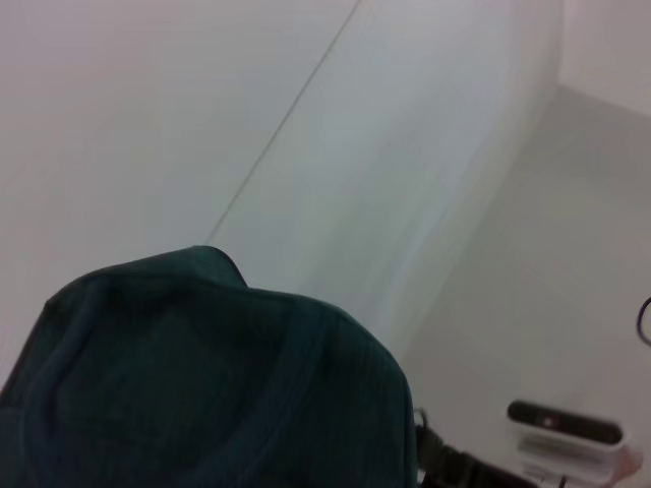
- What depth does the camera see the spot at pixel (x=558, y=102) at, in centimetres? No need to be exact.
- 153 centimetres.
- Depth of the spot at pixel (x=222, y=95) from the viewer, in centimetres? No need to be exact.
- 60 centimetres.
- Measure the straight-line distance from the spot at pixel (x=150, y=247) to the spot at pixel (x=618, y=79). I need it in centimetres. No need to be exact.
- 126 centimetres.
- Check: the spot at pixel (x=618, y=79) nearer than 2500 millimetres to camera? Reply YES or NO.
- YES.
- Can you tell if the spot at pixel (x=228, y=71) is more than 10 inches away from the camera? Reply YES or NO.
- YES.
